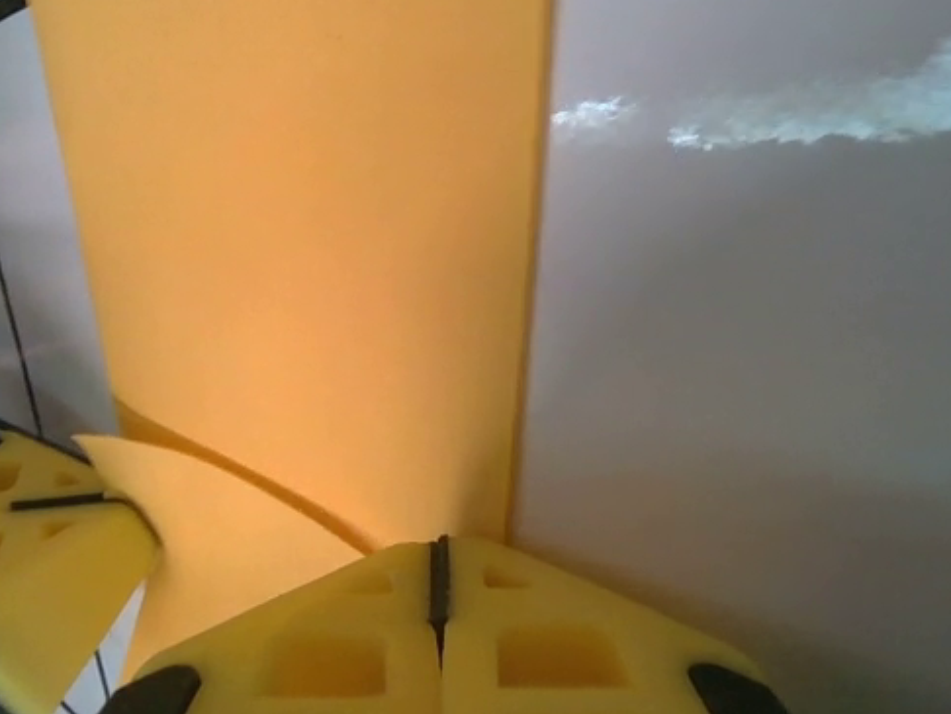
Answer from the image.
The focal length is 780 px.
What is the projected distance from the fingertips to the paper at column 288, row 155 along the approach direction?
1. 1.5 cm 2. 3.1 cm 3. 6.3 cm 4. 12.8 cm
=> 2
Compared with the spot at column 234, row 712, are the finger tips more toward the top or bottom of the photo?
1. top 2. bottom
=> 1
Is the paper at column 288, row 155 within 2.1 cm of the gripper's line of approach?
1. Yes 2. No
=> 2
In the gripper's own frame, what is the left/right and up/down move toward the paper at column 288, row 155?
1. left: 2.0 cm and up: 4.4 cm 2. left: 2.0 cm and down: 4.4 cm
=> 1
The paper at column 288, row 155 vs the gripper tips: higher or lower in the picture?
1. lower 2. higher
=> 2
